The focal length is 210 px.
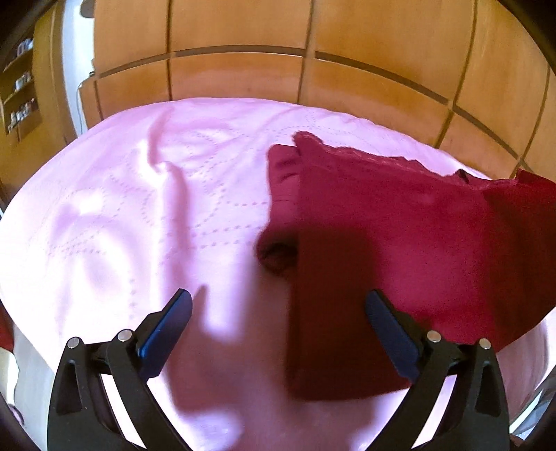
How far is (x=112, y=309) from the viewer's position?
112mm

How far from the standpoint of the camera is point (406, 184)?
188 millimetres

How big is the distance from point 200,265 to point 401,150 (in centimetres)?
37.2

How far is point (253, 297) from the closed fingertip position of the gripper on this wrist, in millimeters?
17

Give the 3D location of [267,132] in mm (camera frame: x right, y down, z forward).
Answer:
(-12, -147, 297)

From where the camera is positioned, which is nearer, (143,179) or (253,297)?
(253,297)

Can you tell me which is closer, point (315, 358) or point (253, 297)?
point (315, 358)

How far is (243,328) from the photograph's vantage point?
119 millimetres

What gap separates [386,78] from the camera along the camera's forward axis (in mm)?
332

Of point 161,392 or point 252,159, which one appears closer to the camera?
point 161,392

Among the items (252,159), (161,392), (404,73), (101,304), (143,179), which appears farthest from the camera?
(404,73)

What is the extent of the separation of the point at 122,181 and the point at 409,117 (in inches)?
22.23

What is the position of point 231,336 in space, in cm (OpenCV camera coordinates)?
(-2.7, 6.4, 11.5)

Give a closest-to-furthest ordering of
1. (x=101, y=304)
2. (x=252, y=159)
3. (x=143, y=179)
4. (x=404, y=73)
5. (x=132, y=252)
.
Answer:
(x=101, y=304), (x=132, y=252), (x=143, y=179), (x=252, y=159), (x=404, y=73)

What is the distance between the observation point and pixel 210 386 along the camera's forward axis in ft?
0.30

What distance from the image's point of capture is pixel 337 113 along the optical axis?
0.39 metres

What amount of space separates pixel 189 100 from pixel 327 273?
474mm

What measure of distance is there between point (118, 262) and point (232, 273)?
9.9cm

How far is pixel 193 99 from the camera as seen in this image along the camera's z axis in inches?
15.44

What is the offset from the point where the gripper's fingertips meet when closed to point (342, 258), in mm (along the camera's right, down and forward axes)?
(42, -17, 0)

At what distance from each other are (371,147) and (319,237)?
0.832 feet

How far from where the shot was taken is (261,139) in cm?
27.9

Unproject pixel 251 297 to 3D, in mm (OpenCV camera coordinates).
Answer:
(-16, 43, 132)

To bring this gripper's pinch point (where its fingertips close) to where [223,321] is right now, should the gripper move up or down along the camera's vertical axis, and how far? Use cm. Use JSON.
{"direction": "down", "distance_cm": 2.1}

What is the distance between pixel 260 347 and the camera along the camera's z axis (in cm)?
11.3

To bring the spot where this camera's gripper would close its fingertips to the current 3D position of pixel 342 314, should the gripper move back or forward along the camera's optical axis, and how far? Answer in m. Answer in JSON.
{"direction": "back", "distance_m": 0.023}

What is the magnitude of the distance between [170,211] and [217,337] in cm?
10.9
